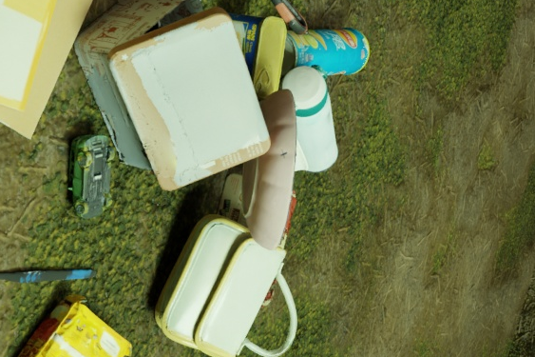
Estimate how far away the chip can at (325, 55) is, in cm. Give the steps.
Edges: (286, 52), (369, 50)
Actual span parallel to the image plane: about 11.9 cm
Apparent span = sqrt((369 - 286)^2 + (52 - 50)^2) = 83 px
Focal length: about 870 px
Depth = focal length * actual span / apparent span = 870 * 11.9 / 83 = 124.7 cm
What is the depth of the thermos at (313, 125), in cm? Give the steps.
Edges: (301, 66), (318, 172)
Actual span parallel to the image plane: about 14.9 cm
Apparent span = sqrt((318 - 301)^2 + (172 - 66)^2) = 107 px
Depth = focal length * actual span / apparent span = 870 * 14.9 / 107 = 121.1 cm
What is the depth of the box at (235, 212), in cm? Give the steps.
Edges: (291, 195), (262, 308)
Actual span parallel to the image plane: about 15.7 cm
Apparent span = sqrt((291 - 262)^2 + (308 - 195)^2) = 117 px
Depth = focal length * actual span / apparent span = 870 * 15.7 / 117 = 116.7 cm
